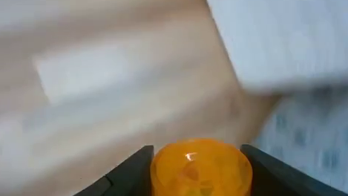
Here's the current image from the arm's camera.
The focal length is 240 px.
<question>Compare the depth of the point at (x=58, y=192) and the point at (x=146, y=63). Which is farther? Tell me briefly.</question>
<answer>The point at (x=146, y=63) is further.</answer>
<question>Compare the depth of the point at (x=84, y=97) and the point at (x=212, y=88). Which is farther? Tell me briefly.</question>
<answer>The point at (x=212, y=88) is further.</answer>
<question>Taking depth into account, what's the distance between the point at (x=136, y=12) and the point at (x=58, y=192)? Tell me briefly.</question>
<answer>Somewhere around 203 millimeters.</answer>
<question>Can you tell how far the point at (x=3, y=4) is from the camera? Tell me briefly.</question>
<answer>236 millimeters, roughly.</answer>
